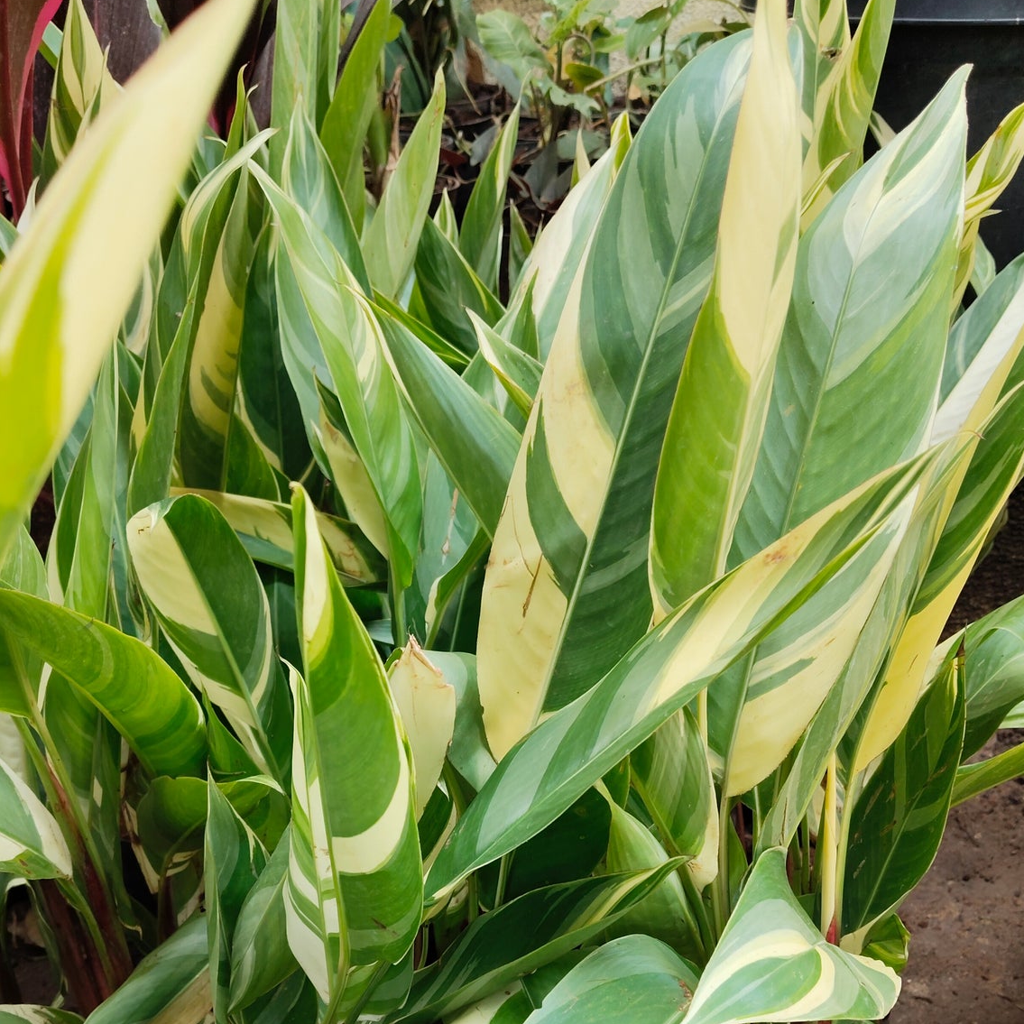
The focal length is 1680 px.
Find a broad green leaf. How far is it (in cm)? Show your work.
Position in the image: (604, 412)
Endpoints: (505, 751), (729, 37)
Size in pixels = sqrt((729 - 505)^2 + (751 - 37)^2) = 748 px
Real size ≈ 28.7 cm
Distance from the camera = focal length * real size / size in pixels = 1680 * 28.7 / 748 = 64.5 cm
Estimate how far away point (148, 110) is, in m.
0.36
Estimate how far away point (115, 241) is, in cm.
36.5
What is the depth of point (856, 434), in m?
0.64
